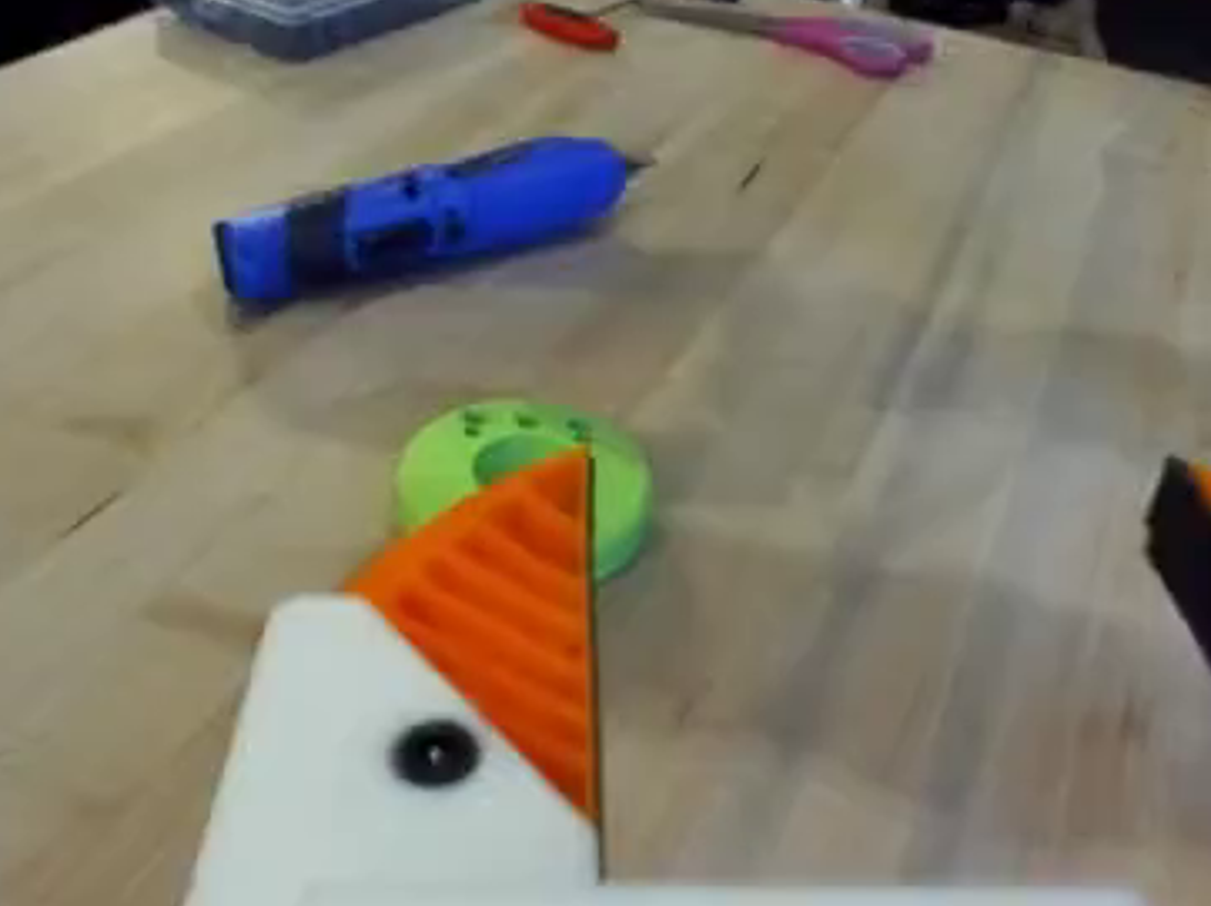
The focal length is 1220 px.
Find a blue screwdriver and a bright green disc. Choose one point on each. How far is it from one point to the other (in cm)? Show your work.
Blue screwdriver: pixel (433, 215), depth ≈ 54.1 cm
Bright green disc: pixel (500, 432), depth ≈ 43.9 cm
Difference across the image ≈ 10.5 cm
Depth difference = 54.1 - 43.9 = 10.2 cm
Distance = sqrt(difference across the image^2 + depth difference^2) = sqrt(10.5^2 + 10.2^2) = 14.6 cm
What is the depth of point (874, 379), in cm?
53.1
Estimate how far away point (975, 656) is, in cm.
40.2
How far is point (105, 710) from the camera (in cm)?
35.2
